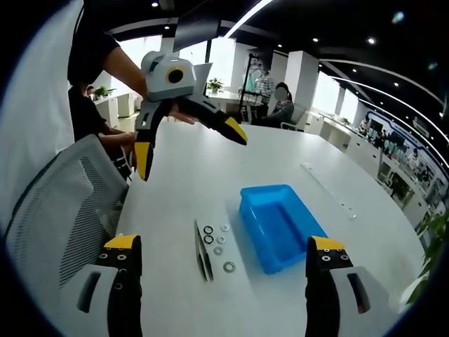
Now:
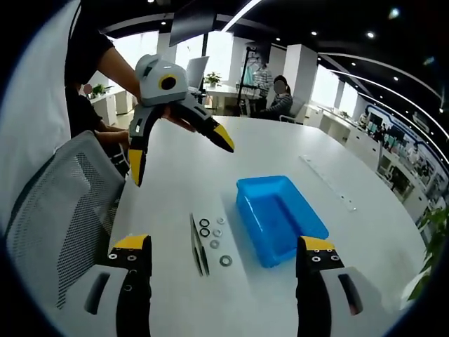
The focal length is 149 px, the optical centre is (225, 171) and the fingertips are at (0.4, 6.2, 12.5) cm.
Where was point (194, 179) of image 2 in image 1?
[198, 186]
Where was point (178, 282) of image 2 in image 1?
[182, 287]
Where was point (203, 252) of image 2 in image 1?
[207, 258]
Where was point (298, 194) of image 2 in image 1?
[300, 202]
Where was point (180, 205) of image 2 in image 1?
[183, 212]
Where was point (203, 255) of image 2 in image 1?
[207, 261]
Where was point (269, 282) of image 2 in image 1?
[272, 288]
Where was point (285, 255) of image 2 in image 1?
[288, 261]
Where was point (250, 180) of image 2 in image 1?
[254, 188]
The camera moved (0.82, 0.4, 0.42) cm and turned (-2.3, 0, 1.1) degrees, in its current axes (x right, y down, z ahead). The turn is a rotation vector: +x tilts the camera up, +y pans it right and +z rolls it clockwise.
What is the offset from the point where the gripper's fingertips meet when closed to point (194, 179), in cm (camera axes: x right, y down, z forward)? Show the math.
Same point in image 1: (198, 186)
Lens distortion: small
Without the rotation = (198, 186) rotated by (2.3, 0, -1.1) degrees = (198, 180)
Parallax in x = 198 - 194 = 4 px, too small to triangulate
Depth ≈ 34.6 cm
Right of the camera = (x - centre x) · depth / focal length = (194 - 225) · 34.6 / 149 = -7.2 cm
Down from the camera = (y - centre y) · depth / focal length = (179 - 171) · 34.6 / 149 = 1.9 cm
From the fingertips = (right, down, depth) - fingertips = (-7.2, 1.9, 34.6) - (0.4, 6.2, 12.5) = (-7.6, -4.3, 22.1) cm
Would closing now pinch that exact spot? no
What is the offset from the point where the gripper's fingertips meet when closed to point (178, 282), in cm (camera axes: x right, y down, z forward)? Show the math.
Same point in image 1: (182, 287)
Lens distortion: too large to triangulate
Depth ≈ 15.8 cm
Right of the camera ≈ -6.6 cm
Down from the camera ≈ 15.6 cm
From the fingertips = (right, down, depth) - fingertips = (-6.6, 15.6, 15.8) - (0.4, 6.2, 12.5) = (-7.0, 9.4, 3.3) cm
Would closing now pinch that exact spot? no
